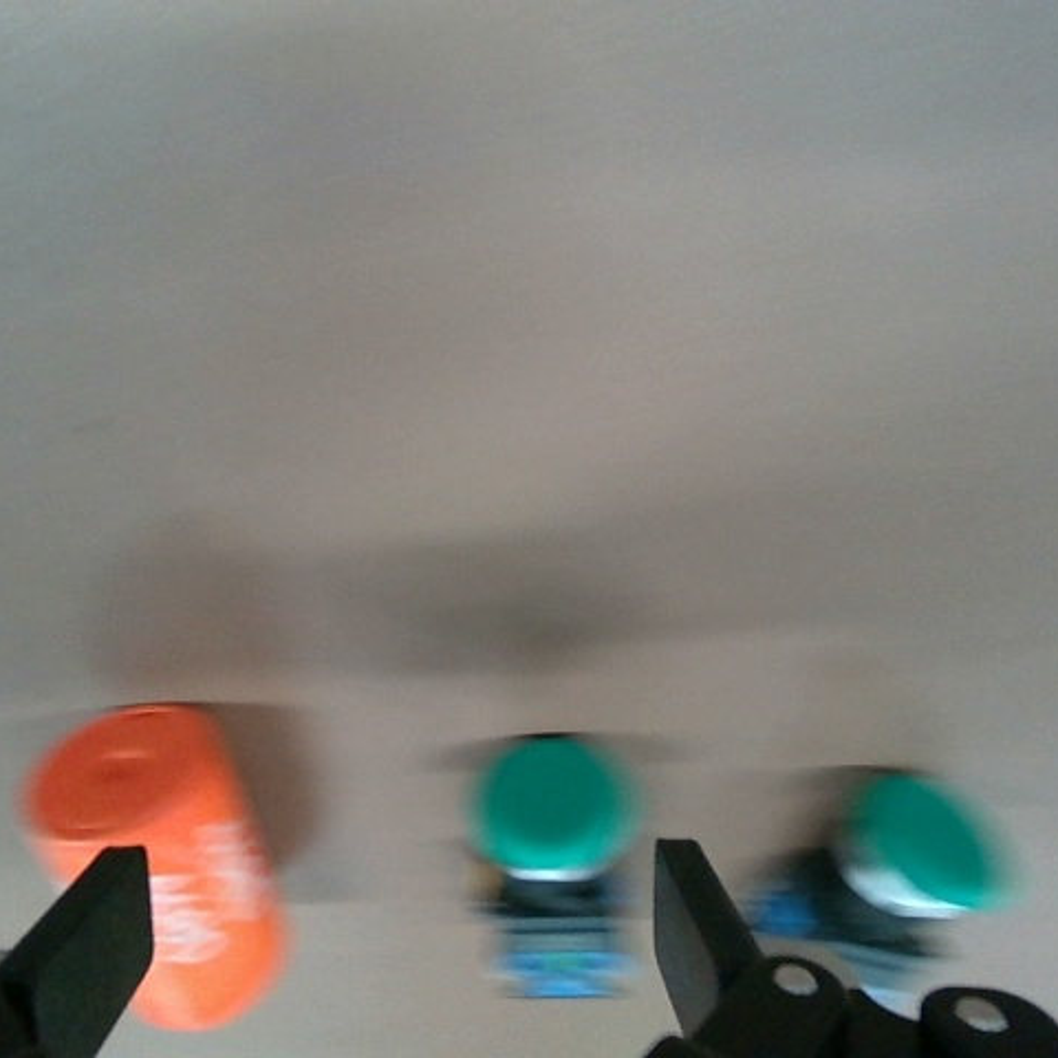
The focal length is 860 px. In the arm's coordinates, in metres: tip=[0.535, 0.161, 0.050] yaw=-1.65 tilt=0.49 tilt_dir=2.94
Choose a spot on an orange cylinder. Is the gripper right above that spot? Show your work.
Orange cylinder: pixel (142, 776)
Where the gripper would land: (433, 657)
Offset right in the picture ≈ -0.071 m
Offset up in the picture ≈ -0.020 m
Picture right, in the arm's axes = (cos(yaw), sin(yaw)) = (cos(-1.65), sin(-1.65)) = (-0.079, -0.997)
Picture up, in the arm's axes = (-sin(yaw), cos(yaw)) = (0.997, -0.079)
Move = offset right × picture right + offset up × picture up = -0.071 × (-0.079, -0.997) + (-0.020) × (0.997, -0.079) = (-0.014, 0.072) m
New position = tip + move = (0.535, 0.161) + (-0.014, 0.072) = (0.521, 0.233) m
Distance to move = √((-0.014)² + 0.072²) = 0.073 m
Lined up (within 0.02 m)? 0.073 ≥ 0.02, so no
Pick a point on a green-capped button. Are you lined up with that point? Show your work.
Green-capped button: pixel (554, 803)
Where the gripper would land: (433, 657)
Offset right in the picture ≈ 0.030 m
Offset up in the picture ≈ -0.028 m
Picture right, in the arm's axes = (cos(yaw), sin(yaw)) = (cos(-1.65), sin(-1.65)) = (-0.079, -0.997)
Picture up, in the arm's axes = (-sin(yaw), cos(yaw)) = (0.997, -0.079)
Move = offset right × picture right + offset up × picture up = 0.030 × (-0.079, -0.997) + (-0.028) × (0.997, -0.079) = (-0.030, -0.028) m
New position = tip + move = (0.535, 0.161) + (-0.030, -0.028) = (0.505, 0.133) m
Distance to move = √((-0.030)² + (-0.028)²) = 0.041 m
Lined up (within 0.02 m)? 0.041 ≥ 0.02, so no
